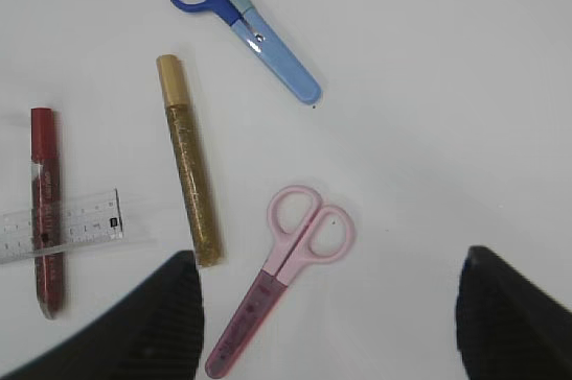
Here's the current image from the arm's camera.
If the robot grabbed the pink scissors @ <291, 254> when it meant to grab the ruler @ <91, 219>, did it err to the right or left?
Right.
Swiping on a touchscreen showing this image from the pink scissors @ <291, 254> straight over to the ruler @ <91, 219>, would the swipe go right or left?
Left.
